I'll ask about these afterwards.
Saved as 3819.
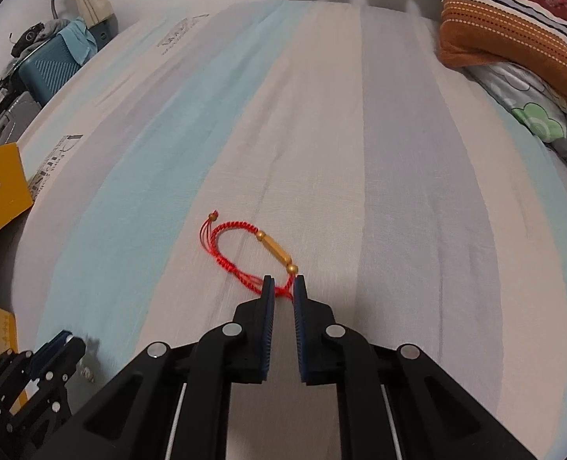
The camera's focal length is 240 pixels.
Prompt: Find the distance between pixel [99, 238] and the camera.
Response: Approximately 19.0 centimeters

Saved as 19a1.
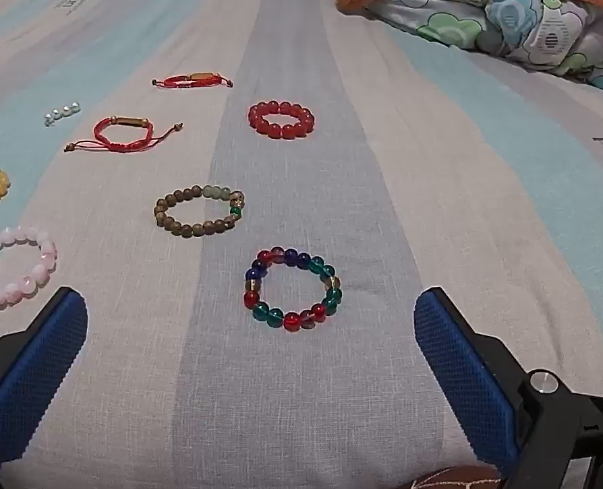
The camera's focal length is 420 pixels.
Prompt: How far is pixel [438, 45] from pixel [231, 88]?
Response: Approximately 53.2 centimeters

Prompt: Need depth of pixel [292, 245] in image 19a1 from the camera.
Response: Approximately 28.6 centimeters

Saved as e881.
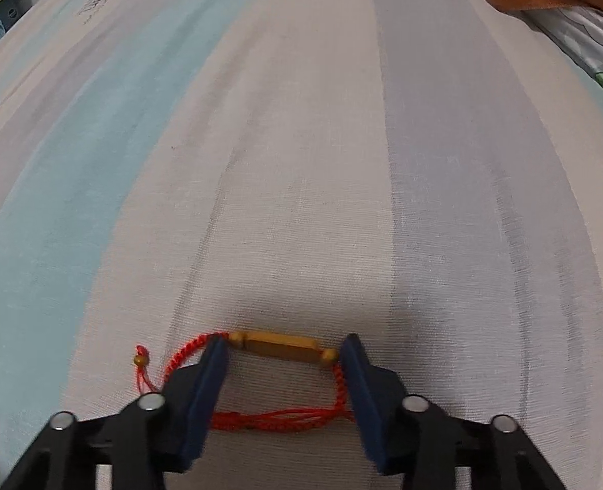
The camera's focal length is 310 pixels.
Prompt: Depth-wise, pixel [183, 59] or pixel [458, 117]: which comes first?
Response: Pixel [458, 117]

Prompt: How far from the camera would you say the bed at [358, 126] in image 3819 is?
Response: Approximately 24.9 centimeters

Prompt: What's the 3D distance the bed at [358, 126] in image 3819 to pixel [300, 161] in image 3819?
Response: Approximately 9.1 centimeters

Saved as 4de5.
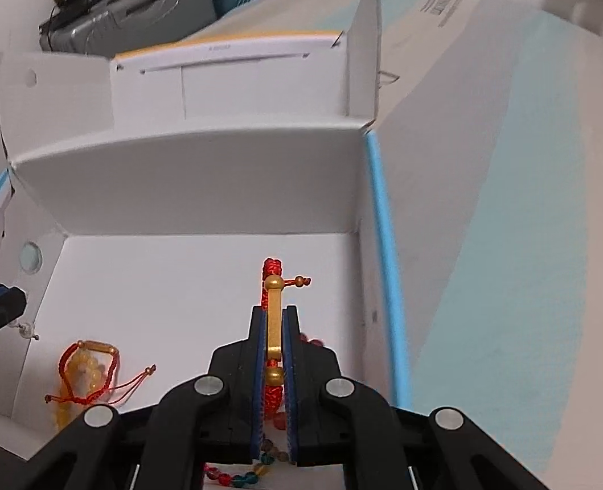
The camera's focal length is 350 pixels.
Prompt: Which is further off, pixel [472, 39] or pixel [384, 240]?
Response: Pixel [472, 39]

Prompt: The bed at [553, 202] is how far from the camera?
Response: Approximately 32.8 centimeters

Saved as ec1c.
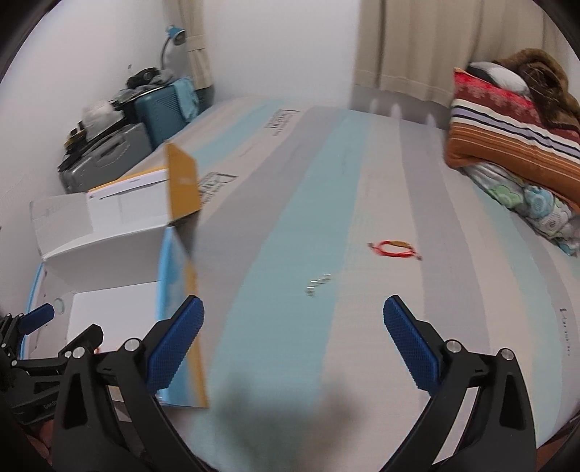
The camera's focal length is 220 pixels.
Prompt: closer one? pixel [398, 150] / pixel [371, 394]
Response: Pixel [371, 394]

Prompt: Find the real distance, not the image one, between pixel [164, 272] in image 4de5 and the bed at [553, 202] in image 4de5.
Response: Approximately 42.5 centimeters

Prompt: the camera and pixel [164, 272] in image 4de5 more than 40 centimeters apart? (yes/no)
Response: No

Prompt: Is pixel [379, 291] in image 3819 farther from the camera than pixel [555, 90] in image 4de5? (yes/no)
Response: No

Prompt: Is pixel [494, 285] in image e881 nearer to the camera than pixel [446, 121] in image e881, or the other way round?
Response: Pixel [494, 285] in image e881

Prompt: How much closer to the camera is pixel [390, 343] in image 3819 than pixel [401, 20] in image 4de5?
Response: 51.2 centimeters

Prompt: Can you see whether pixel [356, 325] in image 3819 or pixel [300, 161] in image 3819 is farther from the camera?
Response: Pixel [300, 161] in image 3819

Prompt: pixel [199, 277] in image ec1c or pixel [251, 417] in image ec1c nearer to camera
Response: Pixel [251, 417] in image ec1c

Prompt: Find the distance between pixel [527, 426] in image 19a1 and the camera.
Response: Approximately 6.7 centimeters

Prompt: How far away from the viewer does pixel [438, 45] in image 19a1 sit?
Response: Approximately 76.8 centimeters

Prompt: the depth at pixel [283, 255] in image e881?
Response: Approximately 13.9 centimeters

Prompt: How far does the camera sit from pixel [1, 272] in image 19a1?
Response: Approximately 22.9 centimeters

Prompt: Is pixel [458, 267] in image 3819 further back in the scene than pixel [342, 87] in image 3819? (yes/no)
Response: No

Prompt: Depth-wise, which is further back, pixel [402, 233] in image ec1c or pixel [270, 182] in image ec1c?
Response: Pixel [270, 182] in image ec1c

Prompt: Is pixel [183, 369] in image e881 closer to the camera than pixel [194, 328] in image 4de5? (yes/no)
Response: Yes

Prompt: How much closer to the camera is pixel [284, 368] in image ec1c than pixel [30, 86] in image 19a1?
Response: 19.3 centimeters

